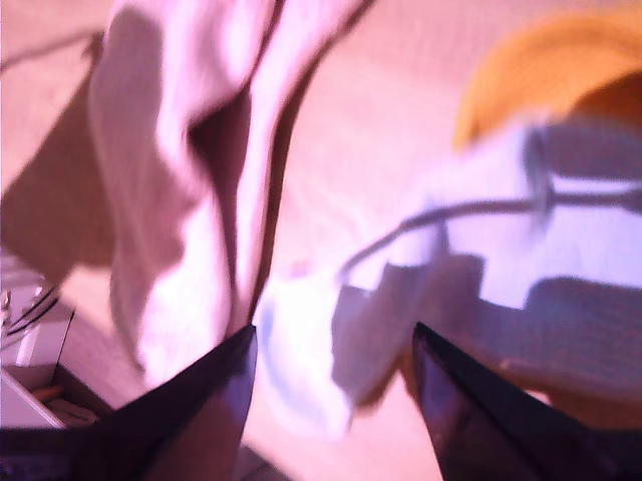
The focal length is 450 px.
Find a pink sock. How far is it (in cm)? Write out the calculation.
Position in the image: (182, 200)
Opposite edges: (90, 127), (276, 201)
Span in pixels = √((276 - 90)² + (201 - 127)²) = 200 px
Physical span ≈ 8.4 cm
Distance from the camera = focal length × physical span / span in pixels = 450 × 8.4 / 200 = 18.9 cm
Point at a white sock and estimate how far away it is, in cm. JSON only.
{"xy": [562, 230], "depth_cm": 12.7}
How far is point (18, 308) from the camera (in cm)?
119.9
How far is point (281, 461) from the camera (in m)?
0.208
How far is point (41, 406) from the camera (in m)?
1.195
